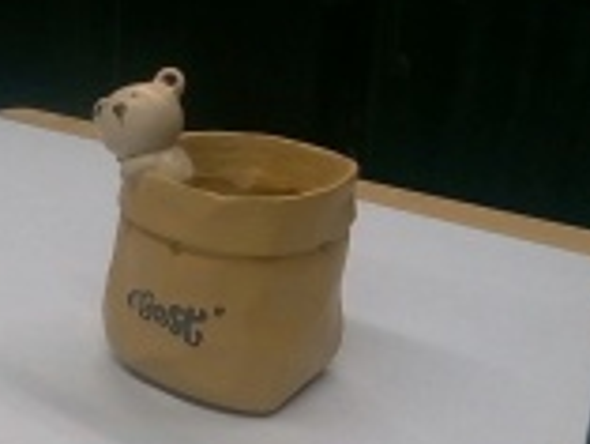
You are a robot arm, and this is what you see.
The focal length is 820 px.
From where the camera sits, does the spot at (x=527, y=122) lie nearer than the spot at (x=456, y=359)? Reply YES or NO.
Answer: NO.
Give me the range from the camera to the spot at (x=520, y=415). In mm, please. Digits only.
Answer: 293
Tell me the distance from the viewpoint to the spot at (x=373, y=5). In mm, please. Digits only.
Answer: 1714
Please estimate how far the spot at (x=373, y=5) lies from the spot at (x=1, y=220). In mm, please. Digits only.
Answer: 1383
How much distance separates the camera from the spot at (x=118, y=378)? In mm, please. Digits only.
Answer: 290
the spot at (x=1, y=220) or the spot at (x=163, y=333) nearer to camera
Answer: spot at (x=163, y=333)
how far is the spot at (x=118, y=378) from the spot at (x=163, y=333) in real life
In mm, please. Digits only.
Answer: 36
